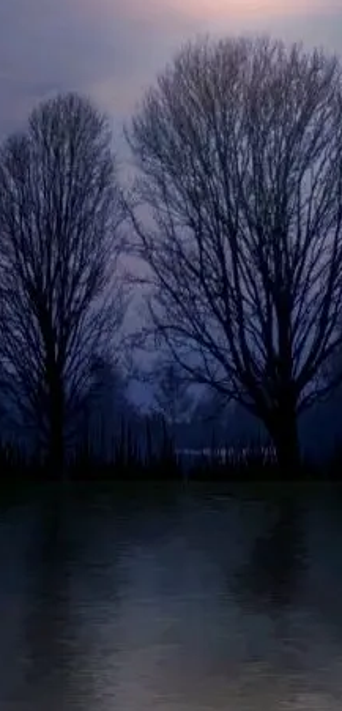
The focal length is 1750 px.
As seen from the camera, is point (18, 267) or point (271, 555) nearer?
point (271, 555)

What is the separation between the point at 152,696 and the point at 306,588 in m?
3.86

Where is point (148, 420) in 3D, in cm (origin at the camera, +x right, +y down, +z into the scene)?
(-29, 85, 2289)

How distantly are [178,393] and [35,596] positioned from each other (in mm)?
17649

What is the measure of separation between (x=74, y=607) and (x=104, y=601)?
11.9 inches

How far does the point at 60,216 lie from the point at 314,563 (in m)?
20.5

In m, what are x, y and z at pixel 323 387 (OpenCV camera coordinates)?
(2.45, 0.51, 27.94)

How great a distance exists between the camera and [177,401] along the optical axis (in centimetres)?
3127

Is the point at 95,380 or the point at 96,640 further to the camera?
the point at 95,380

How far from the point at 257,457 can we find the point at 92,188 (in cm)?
1099

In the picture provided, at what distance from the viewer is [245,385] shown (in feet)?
89.8

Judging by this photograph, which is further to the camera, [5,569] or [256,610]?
[5,569]

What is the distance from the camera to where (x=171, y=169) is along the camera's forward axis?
27721 mm

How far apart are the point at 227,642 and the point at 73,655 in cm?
96

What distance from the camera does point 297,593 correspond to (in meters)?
11.5

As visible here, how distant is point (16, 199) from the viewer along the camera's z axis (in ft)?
109

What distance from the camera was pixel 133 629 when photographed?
1001cm

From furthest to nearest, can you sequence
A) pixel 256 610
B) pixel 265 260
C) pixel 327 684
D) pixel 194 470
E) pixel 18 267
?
pixel 18 267 > pixel 265 260 > pixel 194 470 > pixel 256 610 > pixel 327 684

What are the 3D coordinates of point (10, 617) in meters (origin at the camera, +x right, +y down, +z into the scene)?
(-0.97, 1.58, 10.59)

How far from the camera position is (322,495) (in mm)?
20097

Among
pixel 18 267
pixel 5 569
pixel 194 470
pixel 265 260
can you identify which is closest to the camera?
pixel 5 569

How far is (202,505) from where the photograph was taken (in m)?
19.0

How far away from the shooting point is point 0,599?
11.4 meters
